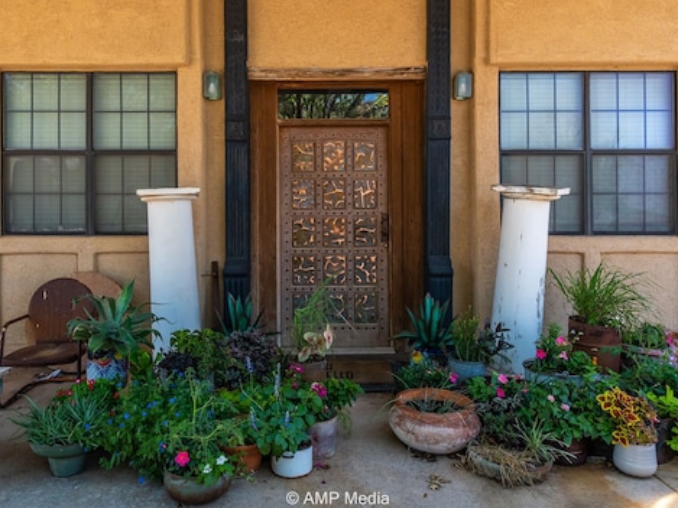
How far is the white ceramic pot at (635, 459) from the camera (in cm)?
323.6
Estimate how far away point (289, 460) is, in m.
3.22
